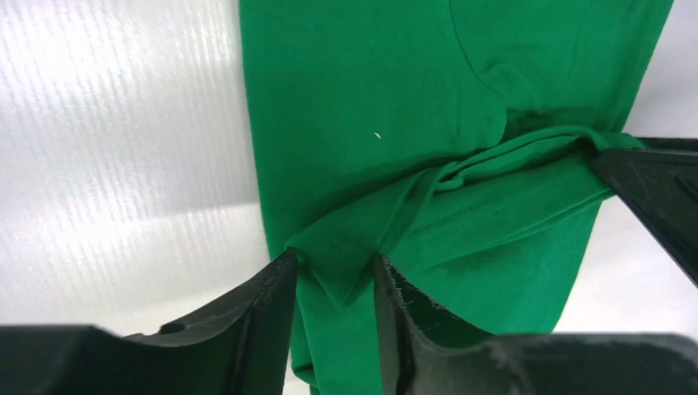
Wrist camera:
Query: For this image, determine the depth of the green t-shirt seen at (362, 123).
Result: 15.5cm
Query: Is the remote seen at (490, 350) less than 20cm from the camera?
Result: no remote in this image
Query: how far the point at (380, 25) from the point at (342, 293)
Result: 11.5cm
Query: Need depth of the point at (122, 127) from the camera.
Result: 13.4cm
